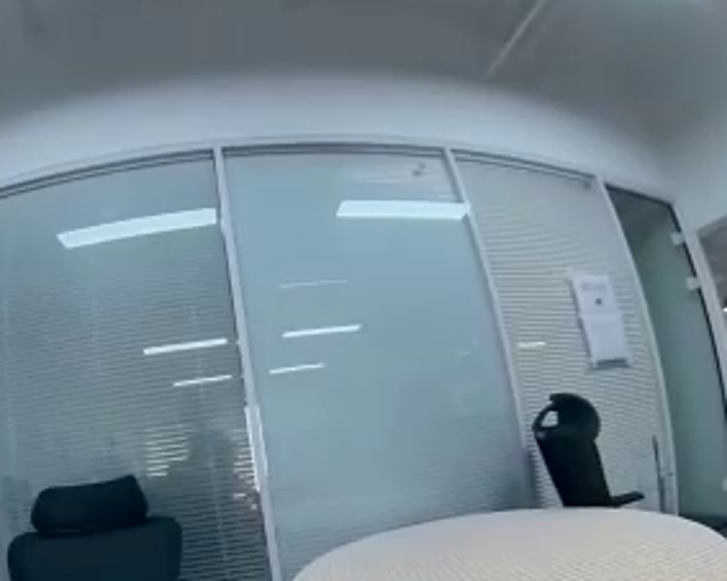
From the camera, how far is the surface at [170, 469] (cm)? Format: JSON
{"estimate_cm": 110}
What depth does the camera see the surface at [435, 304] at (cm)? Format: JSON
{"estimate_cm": 166}
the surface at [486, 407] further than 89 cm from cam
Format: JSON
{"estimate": true}
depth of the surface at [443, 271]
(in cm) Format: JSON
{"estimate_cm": 174}
